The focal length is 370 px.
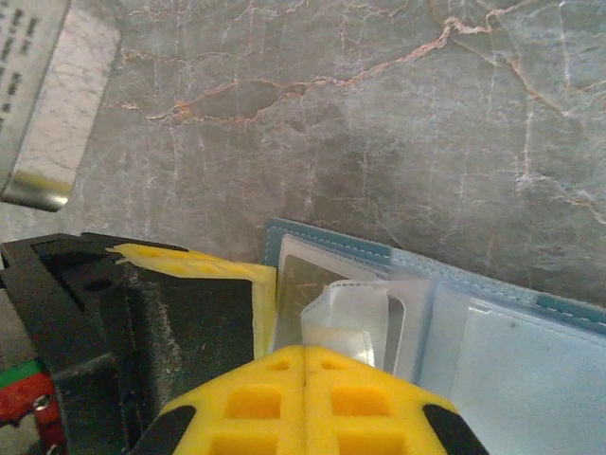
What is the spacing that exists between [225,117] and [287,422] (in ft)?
0.453

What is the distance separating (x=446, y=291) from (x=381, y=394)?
0.190 ft

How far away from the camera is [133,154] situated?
20.2 cm

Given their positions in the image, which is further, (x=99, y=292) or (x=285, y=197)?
(x=285, y=197)

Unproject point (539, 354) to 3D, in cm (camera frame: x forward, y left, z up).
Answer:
(10.5, -6.6, -3.7)

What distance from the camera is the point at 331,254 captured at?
0.457ft

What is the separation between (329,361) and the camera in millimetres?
82

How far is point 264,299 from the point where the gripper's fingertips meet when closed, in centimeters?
3.5

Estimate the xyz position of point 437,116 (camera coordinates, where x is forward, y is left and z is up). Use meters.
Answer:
(0.120, -0.043, 0.035)

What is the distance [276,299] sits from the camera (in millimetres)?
153

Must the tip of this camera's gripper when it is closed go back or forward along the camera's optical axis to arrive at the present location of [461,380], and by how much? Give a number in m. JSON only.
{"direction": "forward", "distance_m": 0.022}

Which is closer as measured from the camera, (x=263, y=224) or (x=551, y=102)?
(x=551, y=102)

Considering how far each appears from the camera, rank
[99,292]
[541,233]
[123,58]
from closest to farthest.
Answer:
[99,292], [541,233], [123,58]

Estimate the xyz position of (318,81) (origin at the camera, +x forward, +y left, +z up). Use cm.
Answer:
(14.2, -0.5, 5.5)

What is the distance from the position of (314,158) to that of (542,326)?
0.093 meters

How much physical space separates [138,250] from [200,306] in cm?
3.6

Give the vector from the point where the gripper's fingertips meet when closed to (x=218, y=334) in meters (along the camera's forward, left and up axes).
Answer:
(0.013, 0.026, 0.004)

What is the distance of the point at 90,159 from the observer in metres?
0.224

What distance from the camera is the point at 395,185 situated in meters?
0.128

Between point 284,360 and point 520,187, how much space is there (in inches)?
3.32

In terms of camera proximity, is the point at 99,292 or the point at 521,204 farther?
the point at 521,204

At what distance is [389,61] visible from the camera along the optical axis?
0.127 metres

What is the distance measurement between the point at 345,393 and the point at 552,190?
3.27 inches

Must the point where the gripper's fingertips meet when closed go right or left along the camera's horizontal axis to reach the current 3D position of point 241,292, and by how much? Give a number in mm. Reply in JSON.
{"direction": "left", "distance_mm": 20}

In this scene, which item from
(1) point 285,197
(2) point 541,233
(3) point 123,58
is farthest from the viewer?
(3) point 123,58

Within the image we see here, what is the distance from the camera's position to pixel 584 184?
0.101 m

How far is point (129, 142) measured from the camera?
0.204m
